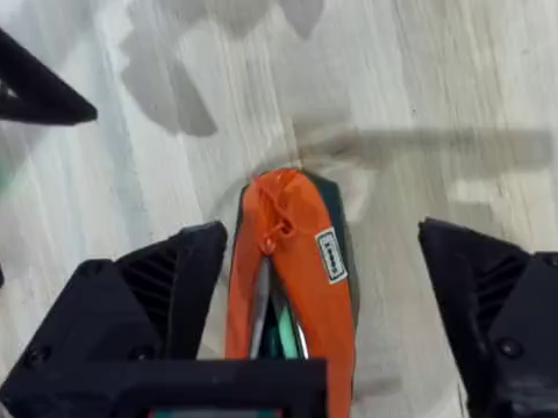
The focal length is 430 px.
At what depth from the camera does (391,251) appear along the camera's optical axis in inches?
13.02

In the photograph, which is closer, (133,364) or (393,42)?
(133,364)

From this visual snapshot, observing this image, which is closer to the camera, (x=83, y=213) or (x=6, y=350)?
(x=83, y=213)

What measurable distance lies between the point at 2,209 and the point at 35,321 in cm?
10.4

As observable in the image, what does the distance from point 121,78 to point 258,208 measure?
184 millimetres

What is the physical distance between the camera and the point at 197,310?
0.174 metres

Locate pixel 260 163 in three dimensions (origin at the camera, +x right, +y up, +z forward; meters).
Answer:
(-0.014, 0.037, 0.343)

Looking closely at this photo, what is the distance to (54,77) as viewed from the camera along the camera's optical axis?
19.8cm

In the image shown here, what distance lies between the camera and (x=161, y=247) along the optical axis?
0.186 meters

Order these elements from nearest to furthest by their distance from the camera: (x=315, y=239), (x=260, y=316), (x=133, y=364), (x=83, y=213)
(x=133, y=364)
(x=260, y=316)
(x=315, y=239)
(x=83, y=213)

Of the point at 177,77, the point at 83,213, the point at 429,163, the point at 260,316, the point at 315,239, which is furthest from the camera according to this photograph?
the point at 83,213

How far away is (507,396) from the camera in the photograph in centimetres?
11.3

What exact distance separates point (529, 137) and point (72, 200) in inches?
14.69

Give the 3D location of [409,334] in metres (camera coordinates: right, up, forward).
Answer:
(0.106, -0.102, 0.337)

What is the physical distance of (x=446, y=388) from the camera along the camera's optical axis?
0.336 m

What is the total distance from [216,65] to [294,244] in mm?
166

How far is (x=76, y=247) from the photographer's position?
389 millimetres

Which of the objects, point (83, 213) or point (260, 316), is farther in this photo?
point (83, 213)

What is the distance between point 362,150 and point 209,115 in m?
0.125

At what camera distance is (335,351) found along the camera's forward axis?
27.3 centimetres

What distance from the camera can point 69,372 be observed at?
0.129 metres

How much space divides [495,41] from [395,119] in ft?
0.294

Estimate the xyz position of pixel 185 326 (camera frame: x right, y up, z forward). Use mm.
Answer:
(-35, -45, 166)
